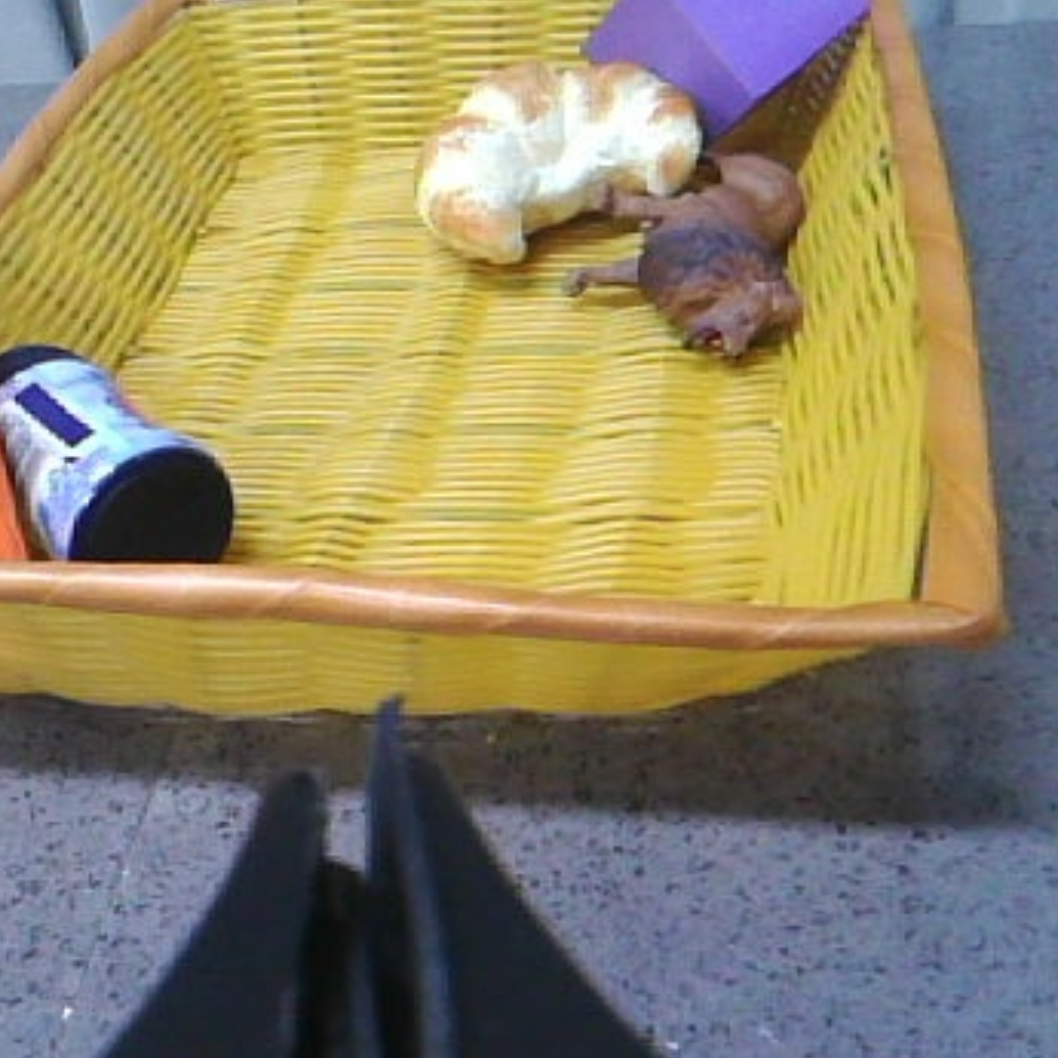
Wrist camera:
The bread roll is approximately 5.7 centimetres in width.
Physically, the bread roll is about 9.6 centimetres in length.
Taking depth into account, the bread roll at pixel (547, 136) and the yellow basket at pixel (513, 501) are 15.7 centimetres apart.
The distance between the lens and the yellow basket is 41.5 centimetres.
The z-distance from the camera to the bread roll is 51.2 centimetres.
